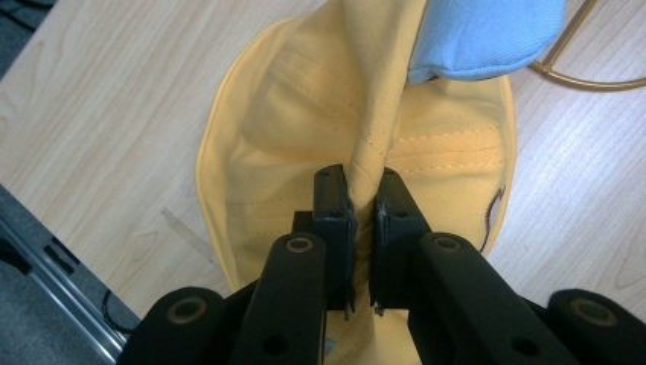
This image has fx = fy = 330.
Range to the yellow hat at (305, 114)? Estimated at 15.0 centimetres.
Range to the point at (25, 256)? Estimated at 97.5 centimetres.
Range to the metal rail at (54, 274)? Estimated at 96.2 centimetres.
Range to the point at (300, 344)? Estimated at 5.0 centimetres.
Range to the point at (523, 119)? Estimated at 22.9 centimetres.
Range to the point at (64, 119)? Estimated at 27.7 centimetres.
